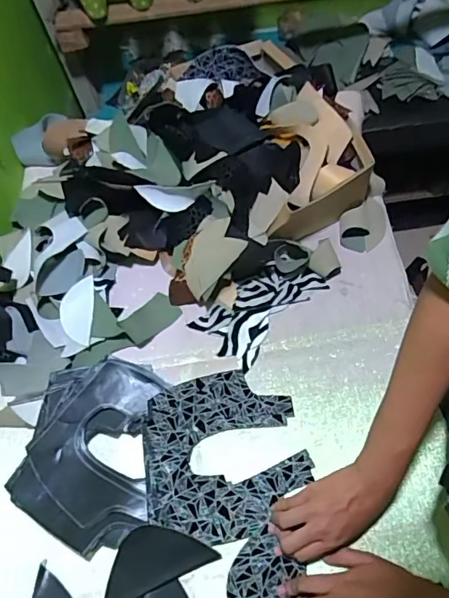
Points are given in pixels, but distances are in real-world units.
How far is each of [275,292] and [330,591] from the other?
0.389 meters

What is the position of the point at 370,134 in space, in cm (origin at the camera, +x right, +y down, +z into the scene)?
(32.3, -36.3, 106.3)

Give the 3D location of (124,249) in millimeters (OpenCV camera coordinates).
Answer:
(-147, -73, 732)

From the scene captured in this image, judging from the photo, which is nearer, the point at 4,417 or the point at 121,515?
the point at 121,515

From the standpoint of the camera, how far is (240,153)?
28.29 inches

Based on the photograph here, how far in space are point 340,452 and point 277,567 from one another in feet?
0.510

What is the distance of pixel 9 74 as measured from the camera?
1199 millimetres

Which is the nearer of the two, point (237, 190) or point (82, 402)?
point (82, 402)

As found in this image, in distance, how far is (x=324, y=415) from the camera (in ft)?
2.057

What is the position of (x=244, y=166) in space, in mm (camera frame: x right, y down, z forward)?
(30, -194, 717)

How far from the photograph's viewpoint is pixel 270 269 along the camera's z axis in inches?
28.93

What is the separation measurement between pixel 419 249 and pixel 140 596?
1.444 metres

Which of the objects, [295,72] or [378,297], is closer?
[378,297]

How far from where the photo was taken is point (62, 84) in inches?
50.73

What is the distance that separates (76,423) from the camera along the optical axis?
626mm

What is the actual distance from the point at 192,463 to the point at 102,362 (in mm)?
178

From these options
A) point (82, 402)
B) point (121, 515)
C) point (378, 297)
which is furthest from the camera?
point (378, 297)

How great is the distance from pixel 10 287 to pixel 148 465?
34.1cm

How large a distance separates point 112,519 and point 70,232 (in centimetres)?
39.4

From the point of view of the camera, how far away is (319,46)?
1.146 metres

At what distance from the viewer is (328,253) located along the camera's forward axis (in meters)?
0.723

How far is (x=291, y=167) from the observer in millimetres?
717

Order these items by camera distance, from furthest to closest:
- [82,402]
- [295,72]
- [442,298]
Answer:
1. [295,72]
2. [82,402]
3. [442,298]
